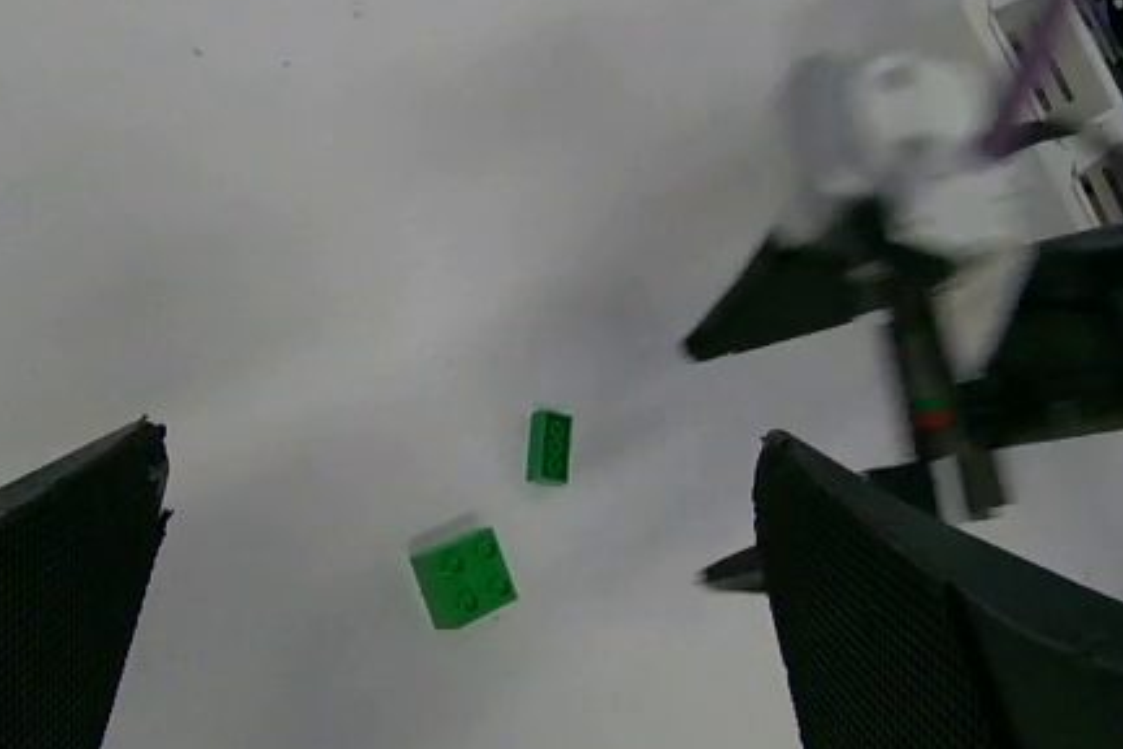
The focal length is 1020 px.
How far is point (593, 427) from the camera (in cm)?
48.0
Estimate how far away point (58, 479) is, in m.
0.118
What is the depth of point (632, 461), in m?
0.486
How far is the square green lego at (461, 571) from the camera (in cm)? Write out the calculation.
Actual size ≈ 3.5 cm
Edge pixels: (419, 588), (502, 556)
Size in pixels = √((502 − 419)² + (588 − 556)²) = 89 px
Depth = focal length × actual size ÷ size in pixels = 1020 × 3.5 ÷ 89 = 40.1 cm
